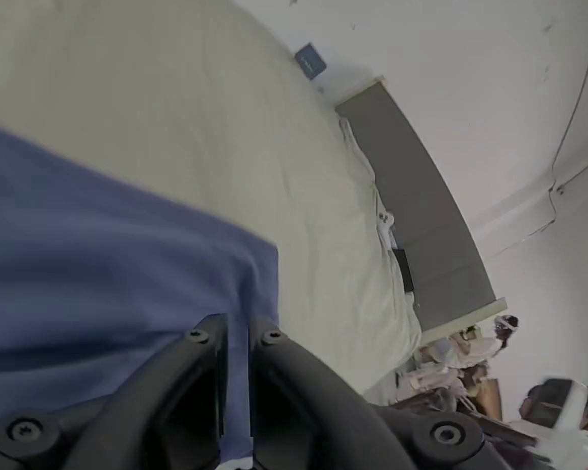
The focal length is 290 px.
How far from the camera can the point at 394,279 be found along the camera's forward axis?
86.2cm

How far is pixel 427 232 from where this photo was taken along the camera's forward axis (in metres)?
1.026

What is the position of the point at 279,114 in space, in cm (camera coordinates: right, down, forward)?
(-2.6, -25.0, 56.5)

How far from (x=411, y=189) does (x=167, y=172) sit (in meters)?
1.053

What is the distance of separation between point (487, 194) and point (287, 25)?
360.7 centimetres

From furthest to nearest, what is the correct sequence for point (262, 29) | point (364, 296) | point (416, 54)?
point (416, 54) → point (262, 29) → point (364, 296)

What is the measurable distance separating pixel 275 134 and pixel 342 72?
3.538 ft

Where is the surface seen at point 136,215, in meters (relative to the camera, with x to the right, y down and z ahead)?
(-0.108, -0.011, 0.179)

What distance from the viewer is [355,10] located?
99.7 cm

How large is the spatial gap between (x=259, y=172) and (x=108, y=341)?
0.299 meters

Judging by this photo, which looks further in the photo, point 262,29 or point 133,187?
point 262,29

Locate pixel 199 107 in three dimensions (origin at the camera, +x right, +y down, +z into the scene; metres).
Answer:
(-0.111, -0.153, 0.308)

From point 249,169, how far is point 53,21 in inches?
11.20

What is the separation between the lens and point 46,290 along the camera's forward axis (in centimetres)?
10.8

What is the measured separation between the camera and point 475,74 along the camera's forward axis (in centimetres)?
149.4

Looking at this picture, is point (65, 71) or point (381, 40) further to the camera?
point (381, 40)

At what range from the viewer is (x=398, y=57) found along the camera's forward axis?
128.6 cm

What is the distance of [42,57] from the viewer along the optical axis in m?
0.129

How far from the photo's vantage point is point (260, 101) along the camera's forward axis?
19.63 inches

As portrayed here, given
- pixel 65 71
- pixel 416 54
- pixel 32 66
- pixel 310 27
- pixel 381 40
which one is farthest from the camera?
pixel 416 54

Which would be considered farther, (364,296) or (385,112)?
(385,112)

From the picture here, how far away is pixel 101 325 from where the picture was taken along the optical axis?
0.431 ft

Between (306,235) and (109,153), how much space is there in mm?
318
